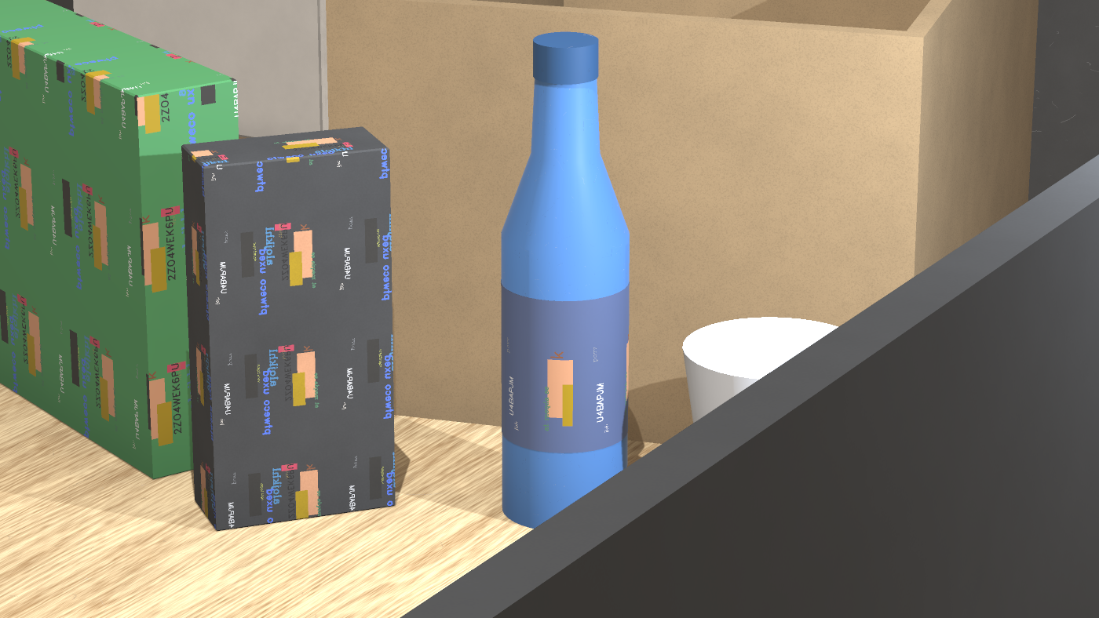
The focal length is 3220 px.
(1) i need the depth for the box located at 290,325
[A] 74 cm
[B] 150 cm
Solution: B
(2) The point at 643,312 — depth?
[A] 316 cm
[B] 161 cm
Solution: B
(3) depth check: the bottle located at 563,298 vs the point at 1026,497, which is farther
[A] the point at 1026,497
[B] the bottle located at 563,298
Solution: B
